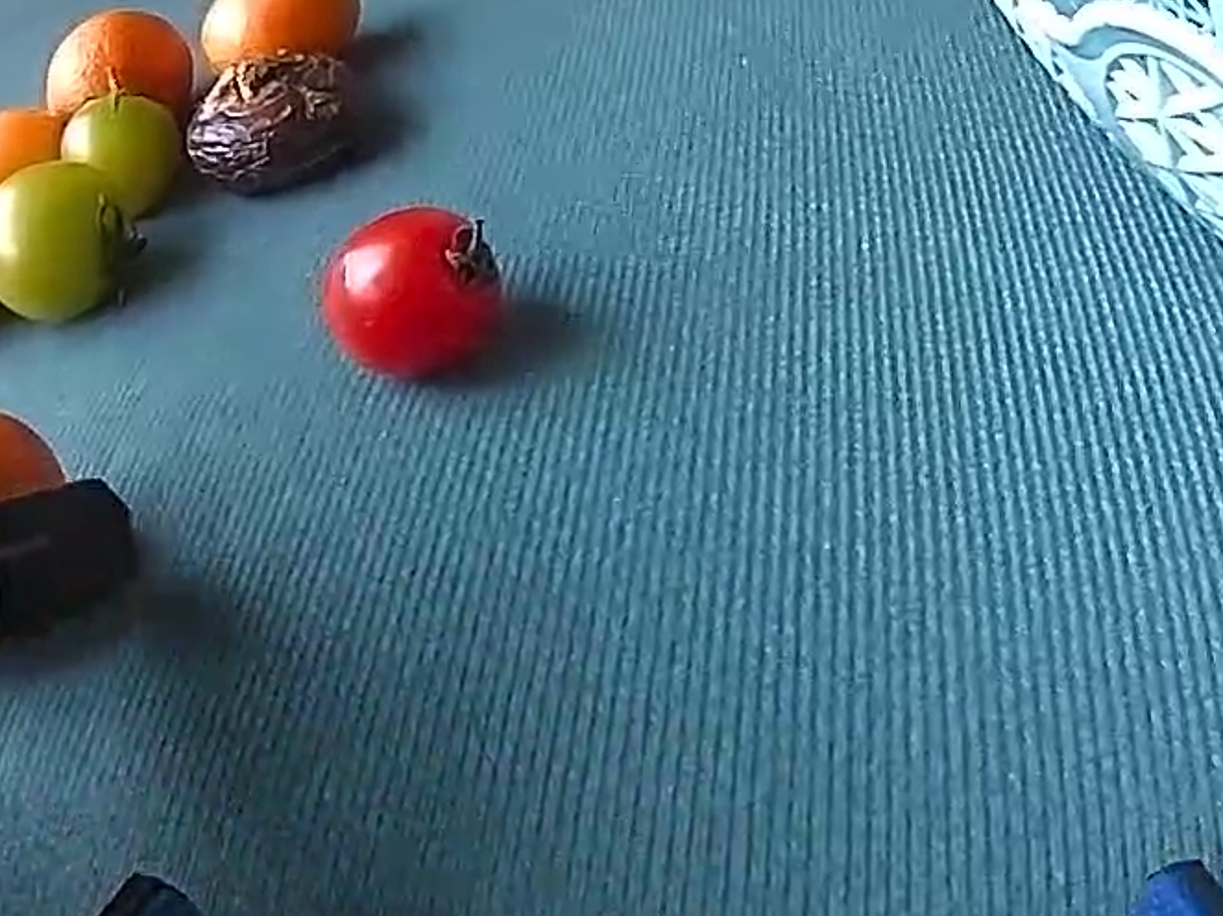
Prompt: What's the range from the camera to the red tomato at (411, 290)? Round it.
Response: Somewhere near 0.16 m.

Prompt: Edge to edge, how wide is the red tomato at (411, 290)? Round it.
Response: 0.03 m wide.

